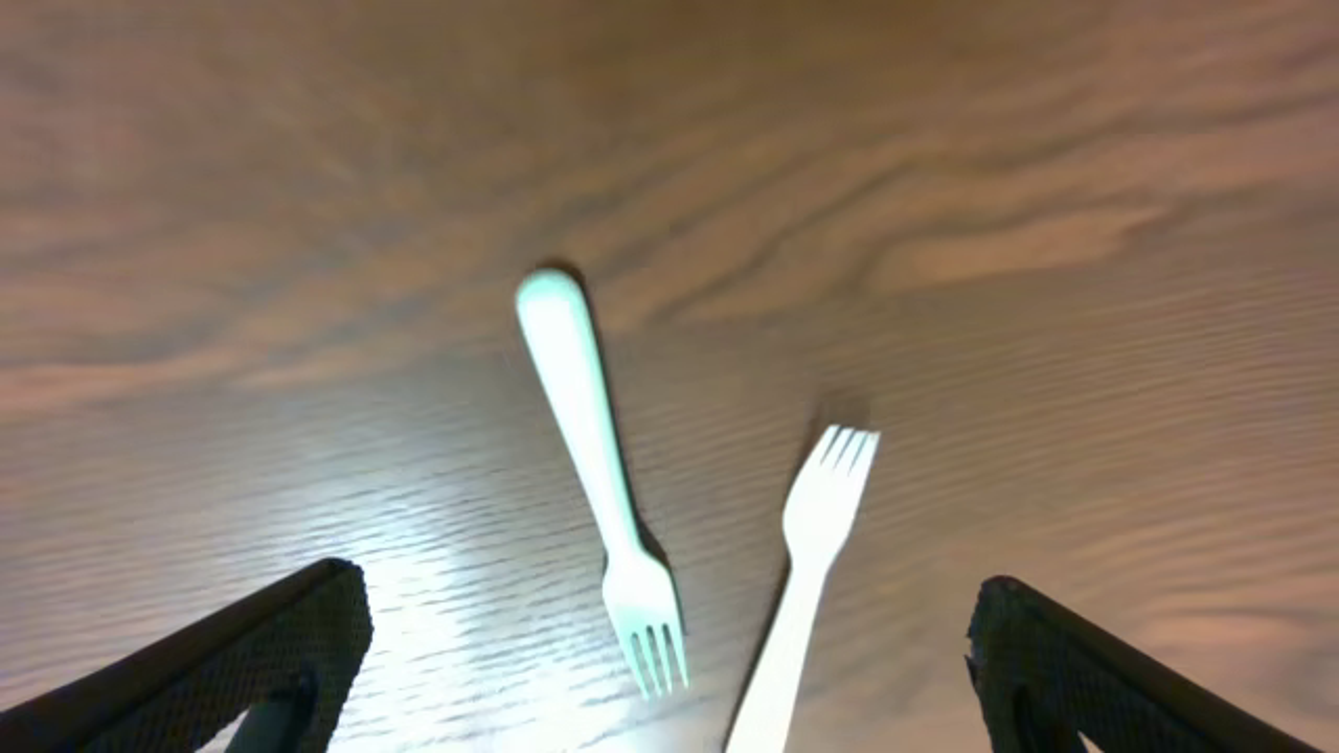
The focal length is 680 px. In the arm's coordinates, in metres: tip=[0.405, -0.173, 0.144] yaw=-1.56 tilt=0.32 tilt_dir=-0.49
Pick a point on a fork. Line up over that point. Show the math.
Fork: pixel (639, 597)
Where the gripper would land: (600, 411)
Gap right in the picture ≈ 0.013 m
Gap up in the picture ≈ -0.072 m
Picture right, in the arm's axes = (cos(yaw), sin(yaw)) = (cos(-1.56), sin(-1.56)) = (0.011, -1.000)
Picture up, in the arm's axes = (-sin(yaw), cos(yaw)) = (1.000, 0.011)
Move = gap right × picture right + gap up × picture up = 0.013 × (0.011, -1.000) + (-0.072) × (1.000, 0.011) = (-0.072, -0.014) m
New position = tip + move = (0.405, -0.173) + (-0.072, -0.014) = (0.333, -0.187) m
Distance to move = √((-0.072)² + (-0.014)²) = 0.073 m
Lined up before moving (within 0.02 m)? 0.073 ≥ 0.02, so no
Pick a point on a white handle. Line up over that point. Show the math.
White handle: pixel (551, 300)
Where the gripper would land: (600, 411)
Gap right in the picture ≈ -0.016 m
Gap up in the picture ≈ 0.039 m
Picture right, in the arm's axes = (cos(yaw), sin(yaw)) = (cos(-1.56), sin(-1.56)) = (0.011, -1.000)
Picture up, in the arm's axes = (-sin(yaw), cos(yaw)) = (1.000, 0.011)
Move = gap right × picture right + gap up × picture up = -0.016 × (0.011, -1.000) + 0.039 × (1.000, 0.011) = (0.039, 0.016) m
New position = tip + move = (0.405, -0.173) + (0.039, 0.016) = (0.444, -0.157) m
Distance to move = √(0.039² + 0.016²) = 0.042 m
Lined up before moving (within 0.02 m)? 0.042 ≥ 0.02, so no
